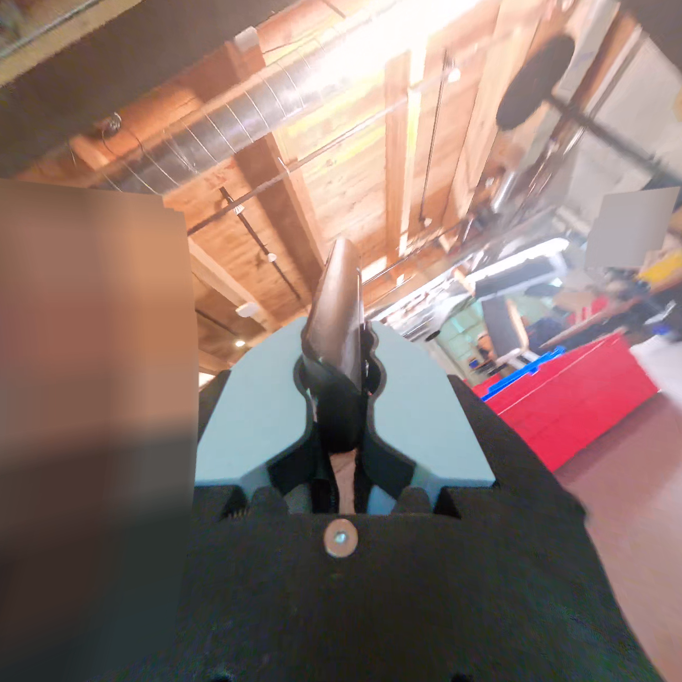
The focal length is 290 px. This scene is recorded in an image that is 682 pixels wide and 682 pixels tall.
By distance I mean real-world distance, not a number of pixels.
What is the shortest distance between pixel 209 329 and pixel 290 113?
11.005ft

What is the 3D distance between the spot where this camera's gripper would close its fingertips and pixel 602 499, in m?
0.357

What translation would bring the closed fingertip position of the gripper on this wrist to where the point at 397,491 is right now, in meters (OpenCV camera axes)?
(0.015, 0.046, -0.072)

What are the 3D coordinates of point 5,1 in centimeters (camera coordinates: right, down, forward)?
(-154.5, -156.3, 131.6)

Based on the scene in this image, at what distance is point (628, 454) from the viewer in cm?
34.3

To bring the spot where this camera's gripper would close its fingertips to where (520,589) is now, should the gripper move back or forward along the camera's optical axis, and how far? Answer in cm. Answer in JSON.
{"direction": "back", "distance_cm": 10.1}

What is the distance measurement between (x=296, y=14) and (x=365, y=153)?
1.378 meters

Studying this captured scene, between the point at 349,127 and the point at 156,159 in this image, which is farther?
the point at 349,127

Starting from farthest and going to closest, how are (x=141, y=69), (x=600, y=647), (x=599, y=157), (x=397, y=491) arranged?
(x=599, y=157) → (x=141, y=69) → (x=397, y=491) → (x=600, y=647)

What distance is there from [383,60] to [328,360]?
7.783 feet

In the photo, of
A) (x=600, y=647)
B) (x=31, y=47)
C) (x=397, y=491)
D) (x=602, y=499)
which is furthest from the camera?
(x=31, y=47)

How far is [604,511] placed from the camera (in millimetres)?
280

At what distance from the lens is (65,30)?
1.309 meters

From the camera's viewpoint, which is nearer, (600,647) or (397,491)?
(600,647)

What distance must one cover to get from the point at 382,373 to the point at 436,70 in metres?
3.952

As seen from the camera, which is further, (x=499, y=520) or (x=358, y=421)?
(x=358, y=421)

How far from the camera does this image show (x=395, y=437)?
0.239 feet

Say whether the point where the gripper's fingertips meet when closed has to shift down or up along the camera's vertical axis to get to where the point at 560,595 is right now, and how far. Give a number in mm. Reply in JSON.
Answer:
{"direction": "down", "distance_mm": 48}

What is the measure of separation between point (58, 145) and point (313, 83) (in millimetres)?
1283

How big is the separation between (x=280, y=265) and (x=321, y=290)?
410.9 cm

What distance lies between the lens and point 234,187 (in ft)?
8.923

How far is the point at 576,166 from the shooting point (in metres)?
4.697

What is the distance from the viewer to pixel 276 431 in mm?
74

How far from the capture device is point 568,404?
1.410ft

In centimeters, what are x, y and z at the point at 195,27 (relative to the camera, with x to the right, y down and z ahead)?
(-57.6, -123.8, 113.0)

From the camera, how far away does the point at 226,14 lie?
1121mm

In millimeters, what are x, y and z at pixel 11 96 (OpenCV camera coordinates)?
(-1417, -1052, 1232)
